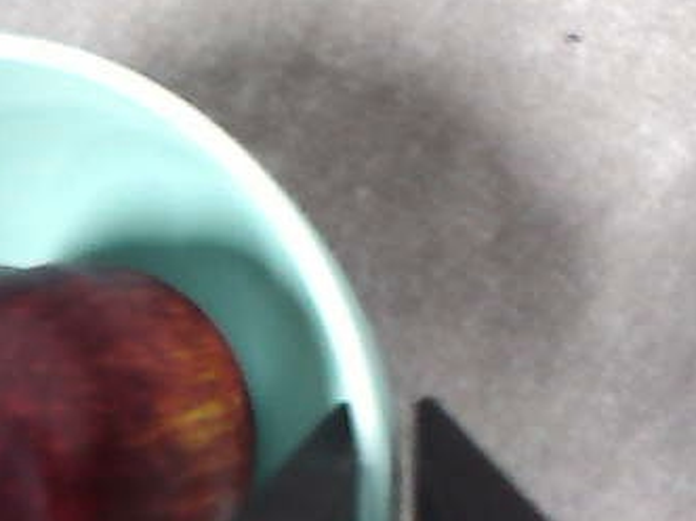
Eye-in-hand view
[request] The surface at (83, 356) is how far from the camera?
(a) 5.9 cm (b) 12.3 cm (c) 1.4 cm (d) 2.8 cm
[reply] (b) 12.3 cm
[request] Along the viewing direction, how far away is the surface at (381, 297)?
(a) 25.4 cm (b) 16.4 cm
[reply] (b) 16.4 cm
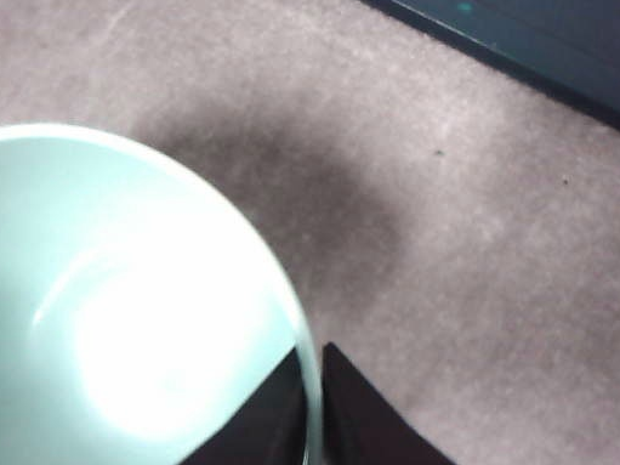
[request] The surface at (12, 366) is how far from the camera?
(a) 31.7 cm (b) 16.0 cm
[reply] (b) 16.0 cm
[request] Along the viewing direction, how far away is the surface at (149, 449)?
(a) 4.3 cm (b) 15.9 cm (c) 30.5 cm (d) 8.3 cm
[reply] (b) 15.9 cm
